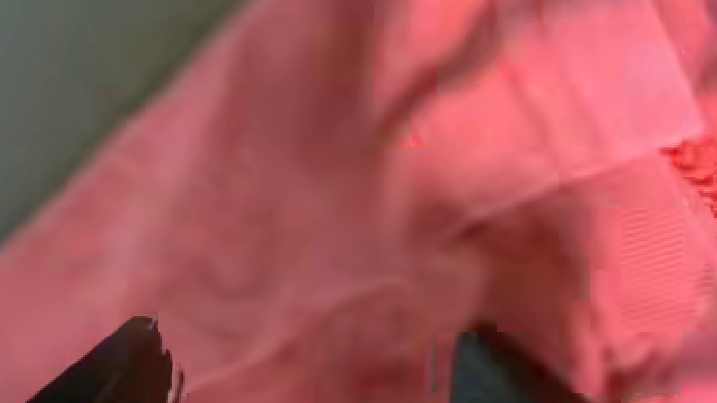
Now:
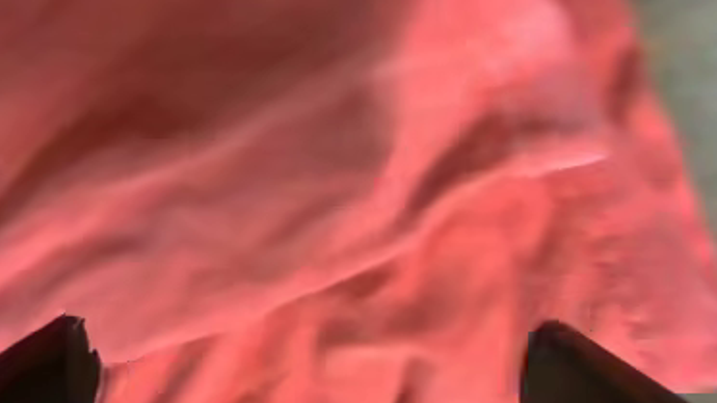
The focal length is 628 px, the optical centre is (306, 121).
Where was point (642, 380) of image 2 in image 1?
on the gripper
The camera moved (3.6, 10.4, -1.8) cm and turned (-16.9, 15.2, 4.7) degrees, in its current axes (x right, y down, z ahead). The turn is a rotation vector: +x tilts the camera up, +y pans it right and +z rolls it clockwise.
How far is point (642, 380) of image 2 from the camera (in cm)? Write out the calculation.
In image 1: it moves with the camera, so can't triangulate
Depth by eye: about 7.2 cm
